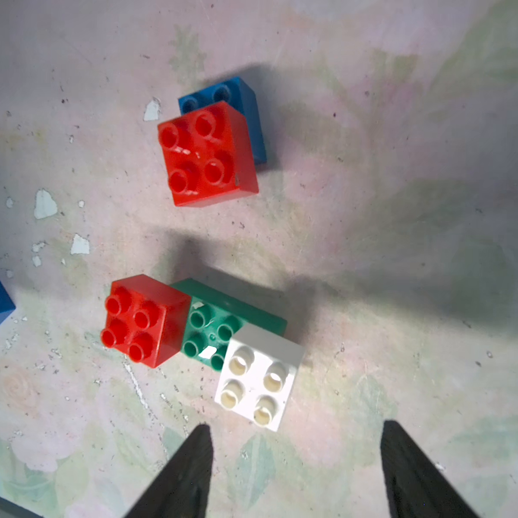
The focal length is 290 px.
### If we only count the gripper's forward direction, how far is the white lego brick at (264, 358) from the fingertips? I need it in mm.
About 32 millimeters

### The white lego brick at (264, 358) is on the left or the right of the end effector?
Left

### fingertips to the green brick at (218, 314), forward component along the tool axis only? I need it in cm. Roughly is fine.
About 6 centimeters

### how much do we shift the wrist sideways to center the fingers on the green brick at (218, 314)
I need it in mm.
37 millimeters left

